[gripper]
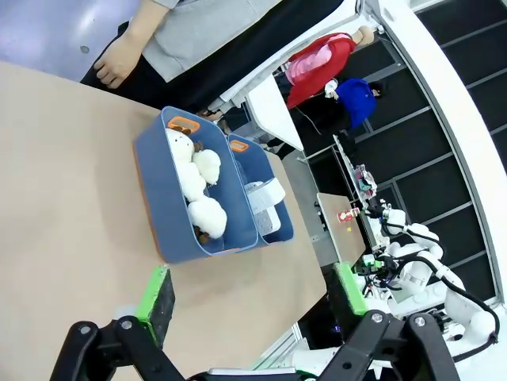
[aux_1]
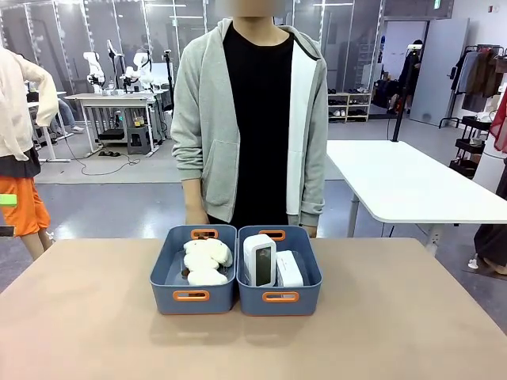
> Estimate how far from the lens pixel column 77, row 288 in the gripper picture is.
32.0 cm.
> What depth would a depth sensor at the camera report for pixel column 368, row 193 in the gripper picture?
Looks like 433.3 cm.
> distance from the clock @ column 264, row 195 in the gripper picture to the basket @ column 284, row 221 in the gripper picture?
Estimated: 12.0 cm.
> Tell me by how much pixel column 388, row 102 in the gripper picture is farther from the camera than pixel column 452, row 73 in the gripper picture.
That's about 76.6 cm.
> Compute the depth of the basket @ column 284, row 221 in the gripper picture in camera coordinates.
77.1 cm, roughly.
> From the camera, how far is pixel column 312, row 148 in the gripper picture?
Its depth is about 511.3 cm.
